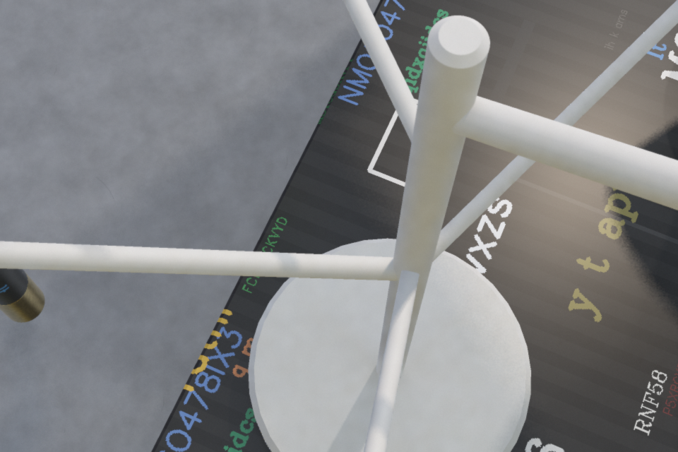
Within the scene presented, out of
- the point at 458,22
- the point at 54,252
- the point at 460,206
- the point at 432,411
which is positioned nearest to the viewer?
the point at 458,22

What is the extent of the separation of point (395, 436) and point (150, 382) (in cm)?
87.8

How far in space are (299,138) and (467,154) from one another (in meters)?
0.906

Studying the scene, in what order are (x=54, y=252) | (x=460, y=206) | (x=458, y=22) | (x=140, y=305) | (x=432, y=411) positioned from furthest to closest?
(x=140, y=305)
(x=460, y=206)
(x=432, y=411)
(x=54, y=252)
(x=458, y=22)

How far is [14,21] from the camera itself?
148.6 centimetres

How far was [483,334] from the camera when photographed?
0.468 metres

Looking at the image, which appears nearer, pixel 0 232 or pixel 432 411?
pixel 432 411

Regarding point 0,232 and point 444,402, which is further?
point 0,232

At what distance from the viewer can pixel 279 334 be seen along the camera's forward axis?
0.468 metres

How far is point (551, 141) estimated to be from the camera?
21.2 cm

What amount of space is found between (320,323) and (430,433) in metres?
0.074

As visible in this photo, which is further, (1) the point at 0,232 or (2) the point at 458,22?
(1) the point at 0,232

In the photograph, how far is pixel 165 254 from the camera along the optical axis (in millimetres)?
299

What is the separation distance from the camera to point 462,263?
48.3 centimetres

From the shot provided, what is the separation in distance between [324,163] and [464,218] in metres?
0.195

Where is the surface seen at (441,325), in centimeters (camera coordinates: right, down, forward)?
(4.9, 4.8, 47.0)

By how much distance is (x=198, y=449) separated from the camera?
18.14 inches

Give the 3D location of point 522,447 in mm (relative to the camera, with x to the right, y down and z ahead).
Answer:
(87, 105, 462)

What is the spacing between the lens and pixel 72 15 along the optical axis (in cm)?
149.1

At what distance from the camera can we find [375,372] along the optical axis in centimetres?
46.1

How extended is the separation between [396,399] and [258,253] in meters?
0.171

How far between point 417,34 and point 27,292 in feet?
0.979

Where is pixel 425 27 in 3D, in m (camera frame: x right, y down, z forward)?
(0.049, -0.112, 0.550)
